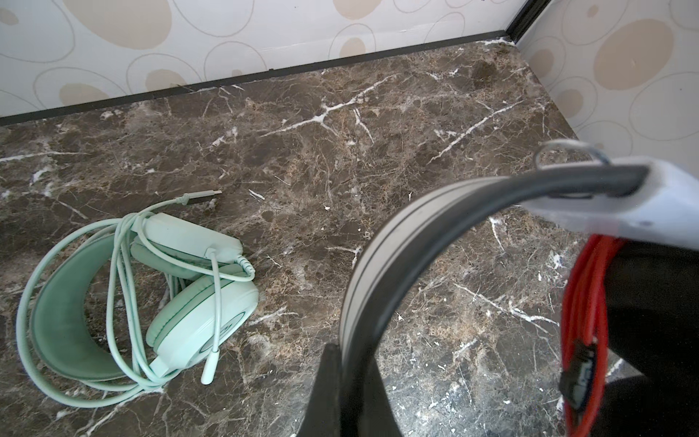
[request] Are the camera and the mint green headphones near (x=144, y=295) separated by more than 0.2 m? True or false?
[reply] true
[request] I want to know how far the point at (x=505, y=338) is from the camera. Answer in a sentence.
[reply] It's 0.350 m away.
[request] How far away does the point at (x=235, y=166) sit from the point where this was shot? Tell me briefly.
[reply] 0.362 m or so.
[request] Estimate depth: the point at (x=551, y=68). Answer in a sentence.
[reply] The depth is 0.563 m.
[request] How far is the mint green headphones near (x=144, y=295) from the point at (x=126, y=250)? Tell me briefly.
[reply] Roughly 0.080 m in a straight line.
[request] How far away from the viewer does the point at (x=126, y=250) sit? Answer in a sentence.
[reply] I'd say 0.246 m.
